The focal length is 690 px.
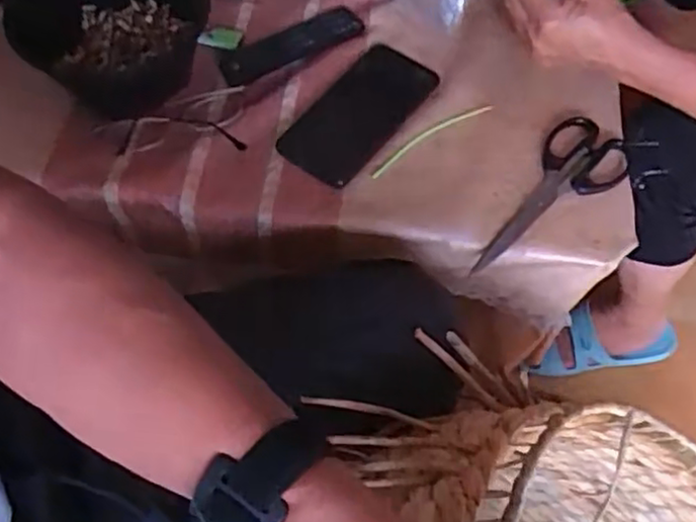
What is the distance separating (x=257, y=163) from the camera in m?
0.61

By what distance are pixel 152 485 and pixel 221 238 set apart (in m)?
0.32

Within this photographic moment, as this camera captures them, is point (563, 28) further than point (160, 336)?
Yes

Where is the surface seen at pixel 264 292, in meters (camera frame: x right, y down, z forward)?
(-0.062, 0.024, 0.515)

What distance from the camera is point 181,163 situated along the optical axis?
59.8cm

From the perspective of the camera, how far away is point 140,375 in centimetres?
28.3

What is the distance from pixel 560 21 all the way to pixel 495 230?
183mm

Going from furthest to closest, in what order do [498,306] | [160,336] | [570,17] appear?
[498,306]
[570,17]
[160,336]

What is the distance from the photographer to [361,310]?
0.49 m

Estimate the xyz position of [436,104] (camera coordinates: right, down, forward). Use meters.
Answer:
(0.083, -0.147, 0.649)

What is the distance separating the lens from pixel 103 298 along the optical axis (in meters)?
0.29

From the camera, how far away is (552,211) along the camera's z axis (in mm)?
594

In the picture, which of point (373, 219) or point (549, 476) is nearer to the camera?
point (373, 219)

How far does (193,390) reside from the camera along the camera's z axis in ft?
0.92

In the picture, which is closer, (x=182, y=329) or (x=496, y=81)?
(x=182, y=329)

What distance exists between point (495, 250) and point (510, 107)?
0.519ft

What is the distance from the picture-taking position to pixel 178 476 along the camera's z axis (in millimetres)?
290

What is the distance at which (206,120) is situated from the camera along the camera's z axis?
0.62 metres

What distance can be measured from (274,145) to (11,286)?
354mm

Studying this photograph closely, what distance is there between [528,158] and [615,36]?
122 millimetres

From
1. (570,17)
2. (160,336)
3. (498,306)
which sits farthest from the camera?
(498,306)

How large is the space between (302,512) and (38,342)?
0.14 metres

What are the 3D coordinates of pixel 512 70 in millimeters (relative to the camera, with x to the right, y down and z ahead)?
(159, -185, 670)
